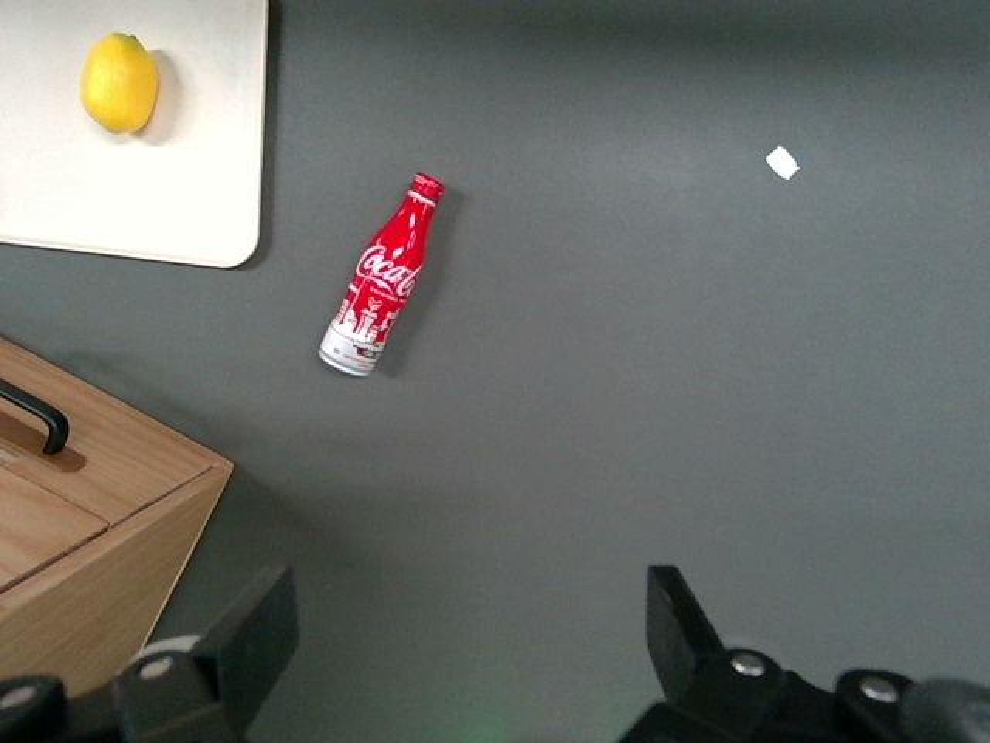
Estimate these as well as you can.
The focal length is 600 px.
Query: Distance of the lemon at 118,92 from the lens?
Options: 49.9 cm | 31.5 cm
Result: 49.9 cm
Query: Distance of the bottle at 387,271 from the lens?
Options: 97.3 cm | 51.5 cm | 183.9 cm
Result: 51.5 cm
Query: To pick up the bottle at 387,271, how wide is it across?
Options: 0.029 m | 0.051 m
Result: 0.051 m
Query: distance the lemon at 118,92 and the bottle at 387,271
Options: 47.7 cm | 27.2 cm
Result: 27.2 cm
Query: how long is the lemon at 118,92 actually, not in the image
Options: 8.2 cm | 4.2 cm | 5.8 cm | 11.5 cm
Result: 8.2 cm
